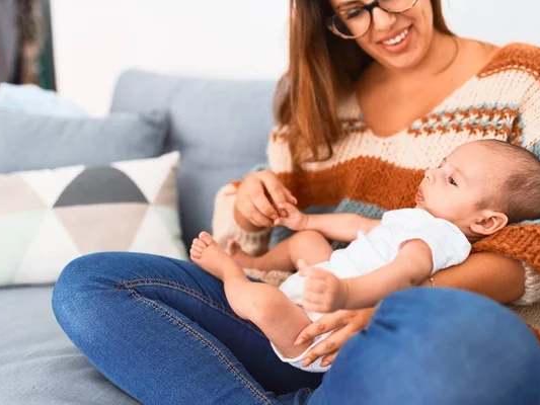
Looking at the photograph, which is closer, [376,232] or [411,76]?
[376,232]

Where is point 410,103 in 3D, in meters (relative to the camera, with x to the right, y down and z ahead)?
(0.31, -0.22, 1.40)

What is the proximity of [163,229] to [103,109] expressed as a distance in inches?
47.9

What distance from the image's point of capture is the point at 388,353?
2.45 ft

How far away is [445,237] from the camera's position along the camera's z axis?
1.03 metres

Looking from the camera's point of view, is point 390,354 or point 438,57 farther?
point 438,57

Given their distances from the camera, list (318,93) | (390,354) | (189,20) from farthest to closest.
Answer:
(189,20), (318,93), (390,354)

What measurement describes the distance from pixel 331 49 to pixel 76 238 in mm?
799

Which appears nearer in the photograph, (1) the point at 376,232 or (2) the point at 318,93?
(1) the point at 376,232

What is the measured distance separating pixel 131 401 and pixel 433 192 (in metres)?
0.62

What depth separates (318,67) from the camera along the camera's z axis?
1480 mm

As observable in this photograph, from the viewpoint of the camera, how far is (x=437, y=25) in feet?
4.65

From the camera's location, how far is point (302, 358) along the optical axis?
102 cm

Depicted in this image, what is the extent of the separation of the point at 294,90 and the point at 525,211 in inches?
24.9

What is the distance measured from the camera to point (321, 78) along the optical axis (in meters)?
1.48

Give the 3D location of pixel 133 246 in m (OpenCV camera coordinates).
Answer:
(-0.35, 0.11, 1.66)

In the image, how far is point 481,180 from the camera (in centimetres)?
105

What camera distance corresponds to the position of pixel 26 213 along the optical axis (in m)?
1.65

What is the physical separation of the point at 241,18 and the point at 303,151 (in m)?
0.83

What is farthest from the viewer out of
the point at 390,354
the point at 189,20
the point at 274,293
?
the point at 189,20

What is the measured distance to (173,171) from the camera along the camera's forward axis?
1774 millimetres

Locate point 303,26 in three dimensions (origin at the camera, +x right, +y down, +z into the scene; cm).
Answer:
(8, -40, 144)

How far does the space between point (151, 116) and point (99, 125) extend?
5.9 inches
